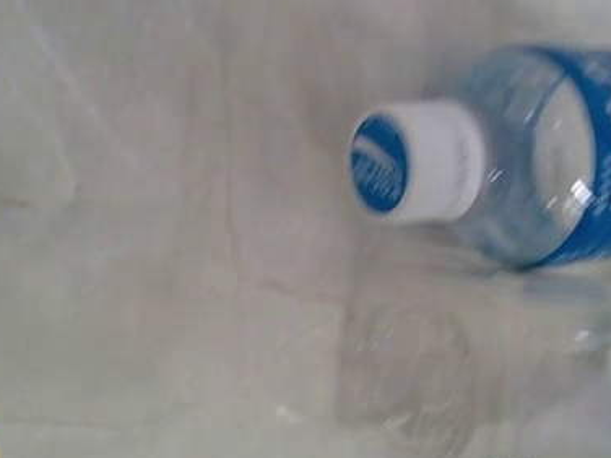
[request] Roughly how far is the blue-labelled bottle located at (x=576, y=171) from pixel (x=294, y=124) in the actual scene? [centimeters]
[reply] It comes to 8cm.
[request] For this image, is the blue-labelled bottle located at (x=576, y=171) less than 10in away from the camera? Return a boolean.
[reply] true
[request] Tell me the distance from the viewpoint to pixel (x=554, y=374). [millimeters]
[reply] Its depth is about 236mm.
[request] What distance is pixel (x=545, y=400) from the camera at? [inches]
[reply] Looks like 9in.
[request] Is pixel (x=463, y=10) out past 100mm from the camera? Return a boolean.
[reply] true
